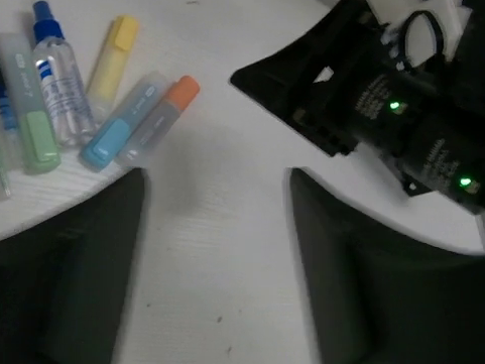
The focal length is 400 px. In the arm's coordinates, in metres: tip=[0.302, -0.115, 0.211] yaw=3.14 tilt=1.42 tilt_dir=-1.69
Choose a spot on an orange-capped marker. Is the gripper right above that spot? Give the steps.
Orange-capped marker: at (153, 128)
Going straight down, the gripper lands at: (68, 258)
Error right in the picture ~ 0.058 m
Error up in the picture ~ 0.127 m
Picture right, in the arm's axes = (cos(yaw), sin(yaw)) = (cos(3.14), sin(3.14)) = (-1.000, 0.002)
Picture up, in the arm's axes = (-sin(yaw), cos(yaw)) = (-0.002, -1.000)
Move = error right * picture right + error up * picture up = 0.058 * (-1.000, 0.002) + 0.127 * (-0.002, -1.000) = (-0.058, -0.127) m
Target = tip + move = (0.302, -0.115) + (-0.058, -0.127) = (0.244, -0.242) m
Length of the move = sqrt((-0.058)**2 + (-0.127)**2) = 0.140 m
Lined up (within 0.02 m)? 0.140 >= 0.02, so no
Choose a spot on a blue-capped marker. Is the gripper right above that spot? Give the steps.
Blue-capped marker: at (100, 151)
Going straight down, the gripper lands at: (68, 258)
Error right in the picture ~ 0.007 m
Error up in the picture ~ 0.084 m
Picture right, in the arm's axes = (cos(yaw), sin(yaw)) = (cos(3.14), sin(3.14)) = (-1.000, 0.002)
Picture up, in the arm's axes = (-sin(yaw), cos(yaw)) = (-0.002, -1.000)
Move = error right * picture right + error up * picture up = 0.007 * (-1.000, 0.002) + 0.084 * (-0.002, -1.000) = (-0.007, -0.084) m
Target = tip + move = (0.302, -0.115) + (-0.007, -0.084) = (0.295, -0.199) m
Length of the move = sqrt((-0.007)**2 + (-0.084)**2) = 0.084 m
Lined up (within 0.02 m)? 0.084 >= 0.02, so no
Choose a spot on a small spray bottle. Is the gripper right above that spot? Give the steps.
Small spray bottle: at (62, 83)
Going straight down, the gripper lands at: (68, 258)
Error right in the picture ~ -0.036 m
Error up in the picture ~ 0.129 m
Picture right, in the arm's axes = (cos(yaw), sin(yaw)) = (cos(3.14), sin(3.14)) = (-1.000, 0.002)
Picture up, in the arm's axes = (-sin(yaw), cos(yaw)) = (-0.002, -1.000)
Move = error right * picture right + error up * picture up = -0.036 * (-1.000, 0.002) + 0.129 * (-0.002, -1.000) = (0.036, -0.129) m
Target = tip + move = (0.302, -0.115) + (0.036, -0.129) = (0.338, -0.244) m
Length of the move = sqrt(0.036**2 + (-0.129)**2) = 0.134 m
Lined up (within 0.02 m)? 0.134 >= 0.02, so no
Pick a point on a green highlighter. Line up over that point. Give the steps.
Green highlighter: at (41, 158)
Going straight down, the gripper lands at: (68, 258)
Error right in the picture ~ -0.036 m
Error up in the picture ~ 0.066 m
Picture right, in the arm's axes = (cos(yaw), sin(yaw)) = (cos(3.14), sin(3.14)) = (-1.000, 0.002)
Picture up, in the arm's axes = (-sin(yaw), cos(yaw)) = (-0.002, -1.000)
Move = error right * picture right + error up * picture up = -0.036 * (-1.000, 0.002) + 0.066 * (-0.002, -1.000) = (0.036, -0.066) m
Target = tip + move = (0.302, -0.115) + (0.036, -0.066) = (0.338, -0.181) m
Length of the move = sqrt(0.036**2 + (-0.066)**2) = 0.075 m
Lined up before moving (within 0.02 m)? 0.075 >= 0.02, so no
